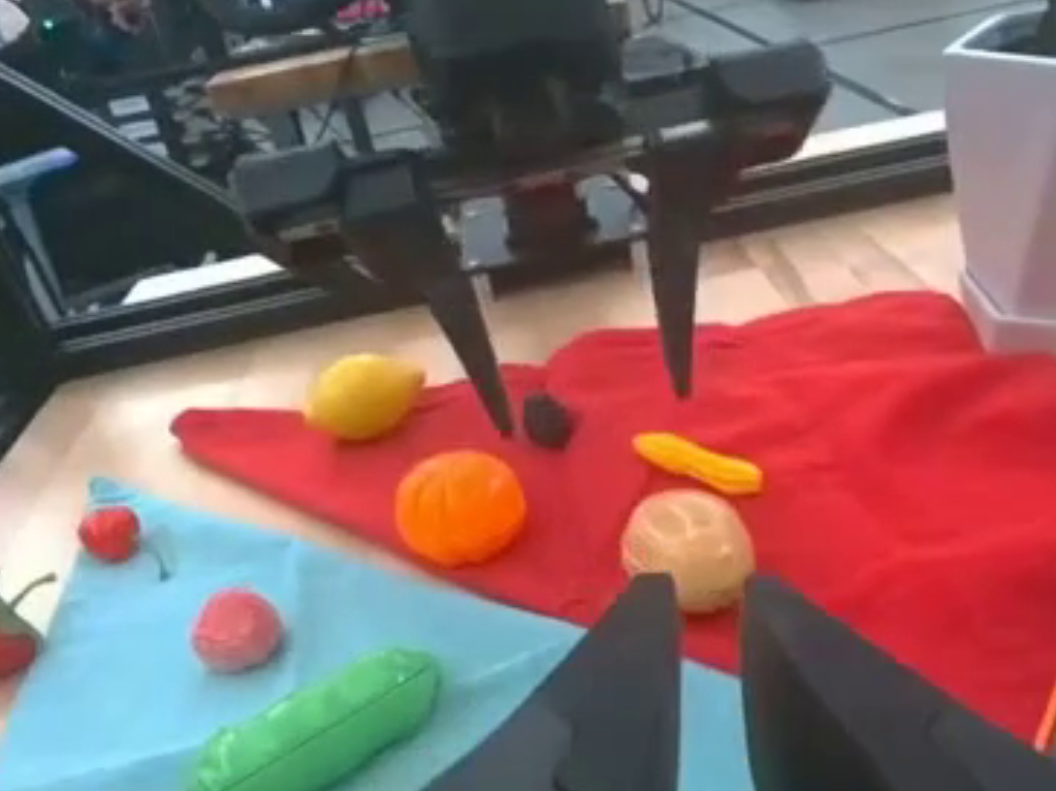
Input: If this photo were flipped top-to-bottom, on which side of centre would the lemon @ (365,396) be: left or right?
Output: Left
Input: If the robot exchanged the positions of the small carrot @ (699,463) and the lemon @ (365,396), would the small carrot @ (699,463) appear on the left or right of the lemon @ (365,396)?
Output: Left
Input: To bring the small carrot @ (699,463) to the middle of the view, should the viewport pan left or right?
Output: Right
